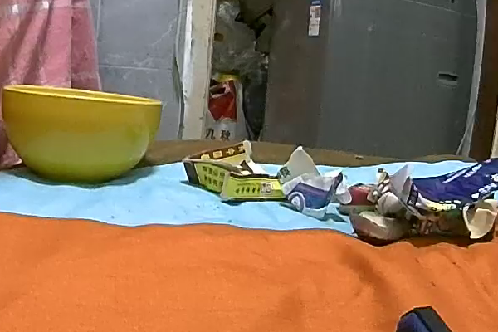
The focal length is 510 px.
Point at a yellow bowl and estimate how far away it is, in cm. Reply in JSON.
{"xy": [74, 135], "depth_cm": 37.7}
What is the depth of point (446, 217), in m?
0.304
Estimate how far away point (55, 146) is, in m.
0.381
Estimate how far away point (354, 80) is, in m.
1.285
